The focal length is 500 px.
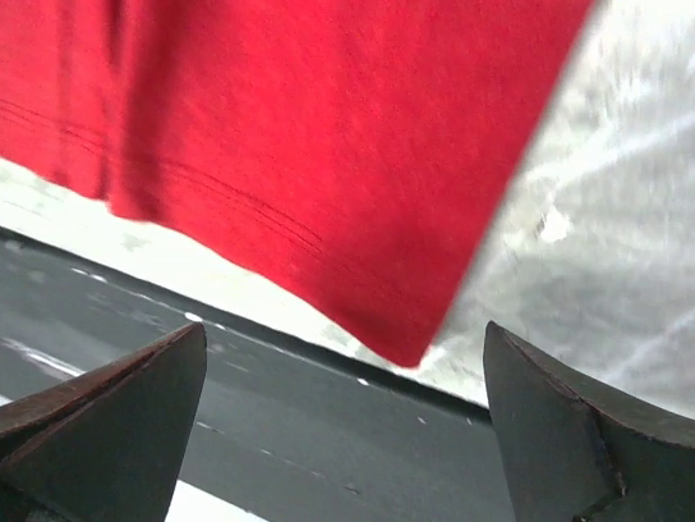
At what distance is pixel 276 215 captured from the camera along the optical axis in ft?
0.571

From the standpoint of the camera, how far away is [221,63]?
0.156 m

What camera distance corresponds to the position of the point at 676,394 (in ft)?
0.484

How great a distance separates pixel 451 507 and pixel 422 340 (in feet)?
0.268

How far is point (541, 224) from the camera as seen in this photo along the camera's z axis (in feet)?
0.466

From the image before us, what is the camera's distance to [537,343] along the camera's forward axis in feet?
0.521

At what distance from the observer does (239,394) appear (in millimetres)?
226

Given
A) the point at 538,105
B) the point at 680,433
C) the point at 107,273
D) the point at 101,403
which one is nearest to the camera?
the point at 680,433

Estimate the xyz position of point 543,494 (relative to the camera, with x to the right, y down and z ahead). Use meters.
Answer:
(0.039, 0.046, 0.097)

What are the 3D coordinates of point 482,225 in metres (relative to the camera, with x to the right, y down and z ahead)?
(0.039, -0.010, 0.146)

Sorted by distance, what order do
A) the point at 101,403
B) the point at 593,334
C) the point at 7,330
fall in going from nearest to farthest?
1. the point at 101,403
2. the point at 593,334
3. the point at 7,330

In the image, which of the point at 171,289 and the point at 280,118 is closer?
the point at 280,118

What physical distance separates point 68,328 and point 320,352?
142 mm

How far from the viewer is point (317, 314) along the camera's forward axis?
7.47 inches

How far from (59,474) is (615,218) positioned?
0.137m

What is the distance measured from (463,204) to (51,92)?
15.5cm

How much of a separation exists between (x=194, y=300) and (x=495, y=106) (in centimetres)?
14.4

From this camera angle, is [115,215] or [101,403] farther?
[115,215]

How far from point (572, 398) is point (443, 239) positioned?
7.3cm

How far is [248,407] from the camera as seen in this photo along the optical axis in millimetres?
227

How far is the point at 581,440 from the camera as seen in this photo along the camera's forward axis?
0.080m

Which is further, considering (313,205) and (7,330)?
(7,330)

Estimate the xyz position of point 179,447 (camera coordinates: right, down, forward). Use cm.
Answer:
(-4.3, 4.7, 12.7)
